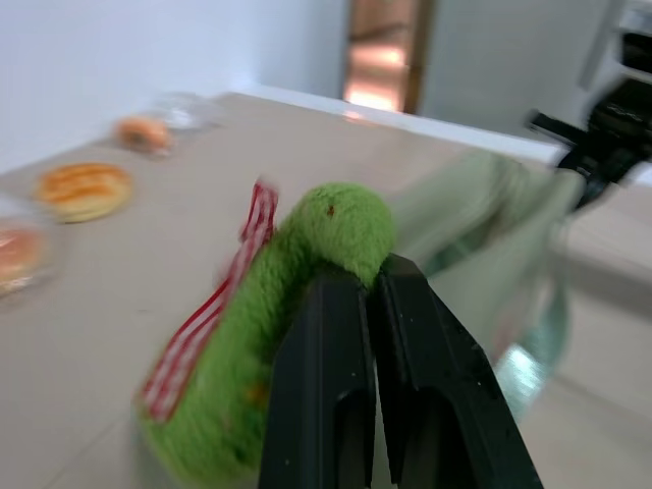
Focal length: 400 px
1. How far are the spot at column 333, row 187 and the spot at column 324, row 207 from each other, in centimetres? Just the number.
0.8
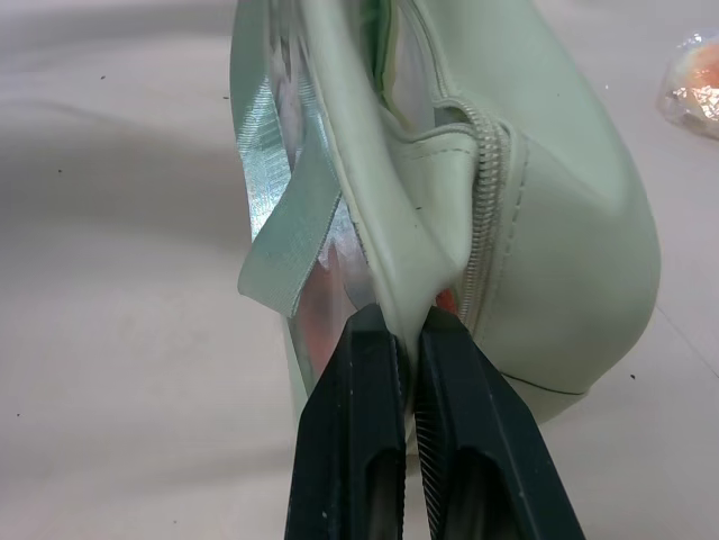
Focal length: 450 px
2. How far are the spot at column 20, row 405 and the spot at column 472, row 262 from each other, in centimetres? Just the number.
20.6
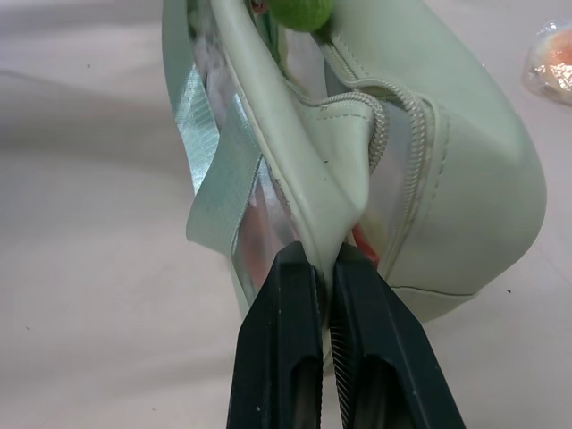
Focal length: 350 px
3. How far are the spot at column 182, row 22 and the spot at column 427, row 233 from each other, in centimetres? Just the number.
15.7
